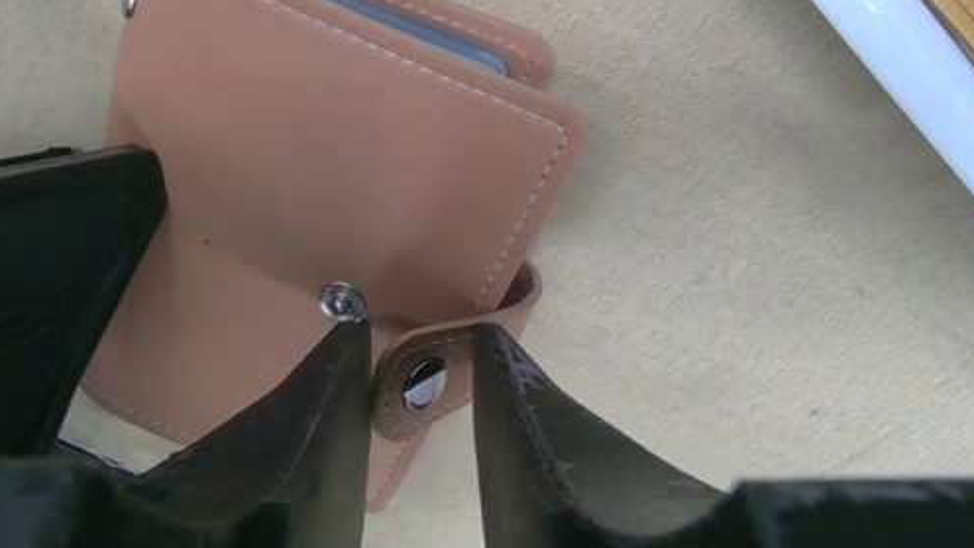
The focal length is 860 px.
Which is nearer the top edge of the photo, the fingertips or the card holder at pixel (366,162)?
the card holder at pixel (366,162)
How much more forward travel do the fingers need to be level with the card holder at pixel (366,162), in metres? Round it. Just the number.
0.02
